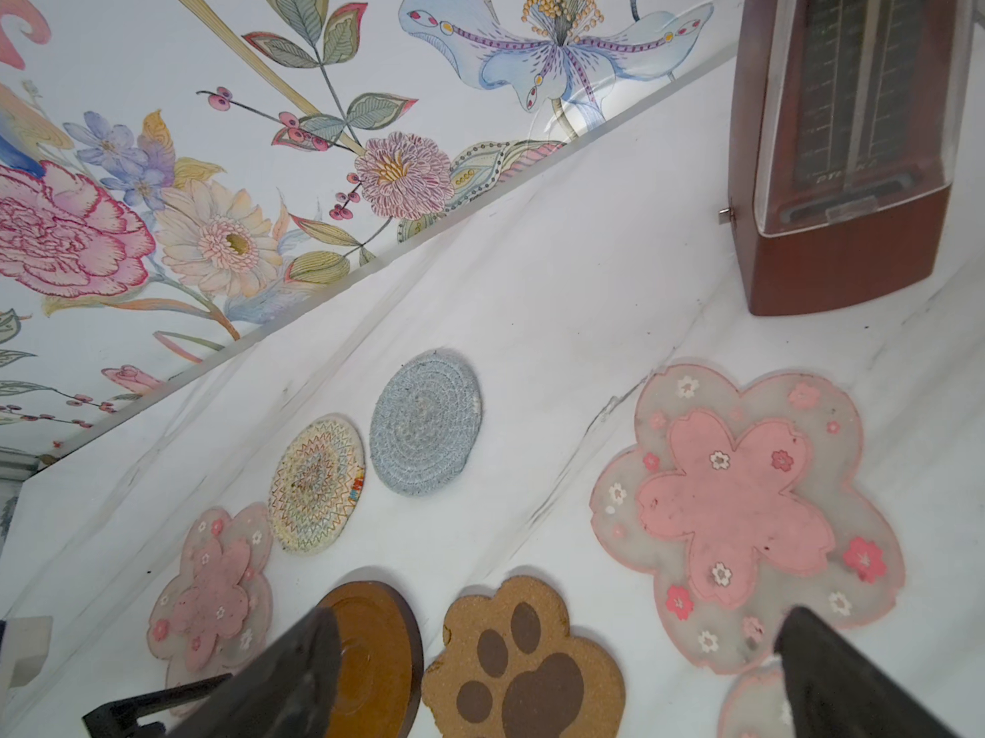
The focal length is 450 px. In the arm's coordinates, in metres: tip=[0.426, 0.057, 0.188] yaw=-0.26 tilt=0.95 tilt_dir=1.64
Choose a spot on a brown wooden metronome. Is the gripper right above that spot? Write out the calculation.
Brown wooden metronome: pixel (848, 70)
Spot straight below the gripper: (682, 607)
Error right in the image ≈ 0.101 m
Error up in the image ≈ 0.172 m
Image right, in the arm's axes = (cos(yaw), sin(yaw)) = (cos(-0.26), sin(-0.26)) = (0.966, -0.257)
Image up, in the arm's axes = (-sin(yaw), cos(yaw)) = (0.257, 0.966)
Move = error right × image right + error up × image up = 0.101 × (0.966, -0.257) + 0.172 × (0.257, 0.966) = (0.142, 0.140) m
Target = tip + move = (0.426, 0.057) + (0.142, 0.140) = (0.568, 0.197) m
Length of the move = √(0.142² + 0.140²) = 0.199 m
Lined up (within 0.02 m)? 0.199 ≥ 0.02, so no
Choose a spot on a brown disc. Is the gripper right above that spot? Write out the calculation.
Brown disc: pixel (382, 656)
Spot straight below the gripper: (682, 607)
Error right in the image ≈ -0.196 m
Error up in the image ≈ -0.028 m
Image right, in the arm's axes = (cos(yaw), sin(yaw)) = (cos(-0.26), sin(-0.26)) = (0.966, -0.257)
Image up, in the arm's axes = (-sin(yaw), cos(yaw)) = (0.257, 0.966)
Move = error right × image right + error up × image up = -0.196 × (0.966, -0.257) + (-0.028) × (0.257, 0.966) = (-0.197, 0.023) m
Target = tip + move = (0.426, 0.057) + (-0.197, 0.023) = (0.229, 0.080) m
Length of the move = √((-0.197)² + 0.023²) = 0.198 m
Lined up (within 0.02 m)? 0.198 ≥ 0.02, so no
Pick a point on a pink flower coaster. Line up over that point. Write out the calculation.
Pink flower coaster: pixel (728, 506)
Spot straight below the gripper: (682, 607)
Error right in the image ≈ 0.030 m
Error up in the image ≈ 0.046 m
Image right, in the arm's axes = (cos(yaw), sin(yaw)) = (cos(-0.26), sin(-0.26)) = (0.966, -0.257)
Image up, in the arm's axes = (-sin(yaw), cos(yaw)) = (0.257, 0.966)
Move = error right × image right + error up × image up = 0.030 × (0.966, -0.257) + 0.046 × (0.257, 0.966) = (0.041, 0.037) m
Target = tip + move = (0.426, 0.057) + (0.041, 0.037) = (0.467, 0.094) m
Length of the move = √(0.041² + 0.037²) = 0.055 m
Already lined up (within 0.02 m)? 0.055 ≥ 0.02, so no
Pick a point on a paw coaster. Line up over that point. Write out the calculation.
Paw coaster: pixel (524, 689)
Spot straight below the gripper: (682, 607)
Error right in the image ≈ -0.093 m
Error up in the image ≈ -0.040 m
Image right, in the arm's axes = (cos(yaw), sin(yaw)) = (cos(-0.26), sin(-0.26)) = (0.966, -0.257)
Image up, in the arm's axes = (-sin(yaw), cos(yaw)) = (0.257, 0.966)
Move = error right × image right + error up × image up = -0.093 × (0.966, -0.257) + (-0.040) × (0.257, 0.966) = (-0.100, -0.015) m
Target = tip + move = (0.426, 0.057) + (-0.100, -0.015) = (0.326, 0.042) m
Length of the move = √((-0.100)² + (-0.015)²) = 0.101 m
Already lined up (within 0.02 m)? 0.101 ≥ 0.02, so no
